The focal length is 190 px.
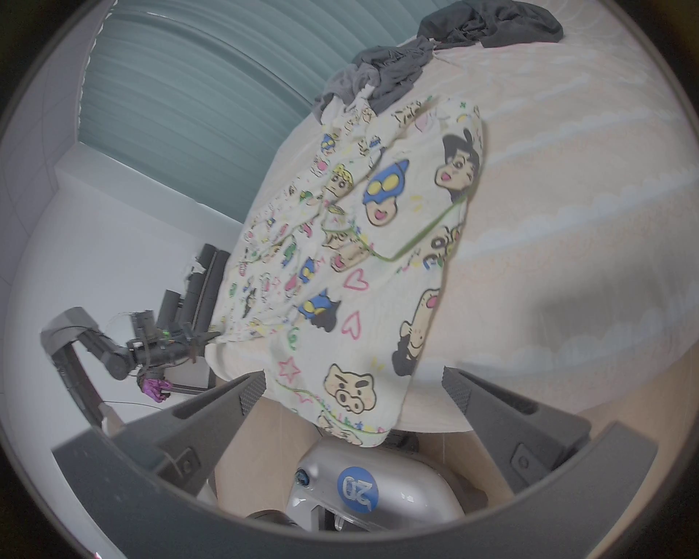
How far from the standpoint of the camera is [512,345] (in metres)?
0.08

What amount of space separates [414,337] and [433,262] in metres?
0.05

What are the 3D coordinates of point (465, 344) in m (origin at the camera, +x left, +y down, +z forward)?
(-0.070, 0.039, 0.100)

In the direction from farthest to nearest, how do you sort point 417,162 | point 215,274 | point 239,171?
point 215,274 → point 239,171 → point 417,162

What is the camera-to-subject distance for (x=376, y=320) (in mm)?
143

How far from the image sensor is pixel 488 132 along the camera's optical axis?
12.5 cm

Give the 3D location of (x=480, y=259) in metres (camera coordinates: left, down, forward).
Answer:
(-0.085, -0.013, 0.108)

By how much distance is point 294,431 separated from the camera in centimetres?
72.3

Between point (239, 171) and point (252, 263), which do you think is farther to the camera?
point (239, 171)

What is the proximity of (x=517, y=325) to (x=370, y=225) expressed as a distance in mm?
124

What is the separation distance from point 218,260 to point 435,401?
2364 millimetres

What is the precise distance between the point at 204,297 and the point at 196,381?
927 millimetres

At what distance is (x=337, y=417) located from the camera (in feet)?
0.47

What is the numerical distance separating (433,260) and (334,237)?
4.87 inches

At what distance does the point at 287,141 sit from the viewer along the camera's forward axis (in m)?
1.01

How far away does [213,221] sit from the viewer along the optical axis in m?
1.90

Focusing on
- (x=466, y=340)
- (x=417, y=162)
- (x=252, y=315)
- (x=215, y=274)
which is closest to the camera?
(x=466, y=340)

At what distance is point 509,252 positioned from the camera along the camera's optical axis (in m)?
0.10

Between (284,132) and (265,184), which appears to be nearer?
(265,184)

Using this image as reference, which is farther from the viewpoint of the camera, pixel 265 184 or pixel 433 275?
pixel 265 184

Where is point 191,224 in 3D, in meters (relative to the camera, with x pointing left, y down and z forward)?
(1.776, -0.626, 1.691)

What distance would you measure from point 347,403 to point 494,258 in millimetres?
153

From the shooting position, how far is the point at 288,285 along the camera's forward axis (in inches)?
10.04
